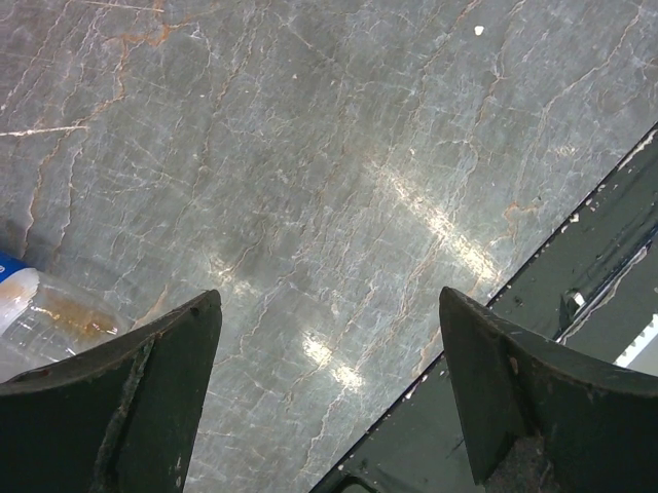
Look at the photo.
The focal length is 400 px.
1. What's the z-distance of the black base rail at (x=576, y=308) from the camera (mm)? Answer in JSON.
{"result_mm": 317}
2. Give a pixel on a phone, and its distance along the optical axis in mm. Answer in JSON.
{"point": null, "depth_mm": null}
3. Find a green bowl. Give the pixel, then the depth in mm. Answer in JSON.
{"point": null, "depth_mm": null}
